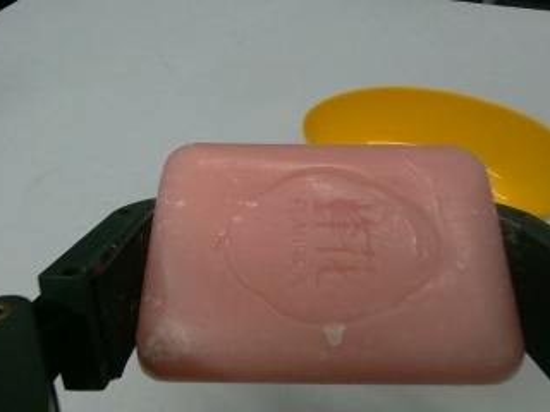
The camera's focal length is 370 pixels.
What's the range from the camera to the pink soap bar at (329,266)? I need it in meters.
Maybe 0.073 m.
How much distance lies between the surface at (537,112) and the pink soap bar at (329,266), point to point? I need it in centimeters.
About 25.4 cm, straight-line.
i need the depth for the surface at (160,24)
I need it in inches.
Close to 15.9 in.
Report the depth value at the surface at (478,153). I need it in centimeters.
Roughly 19.5 cm.
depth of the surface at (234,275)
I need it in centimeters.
Roughly 7.4 cm from the viewpoint.
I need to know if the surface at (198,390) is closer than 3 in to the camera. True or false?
false
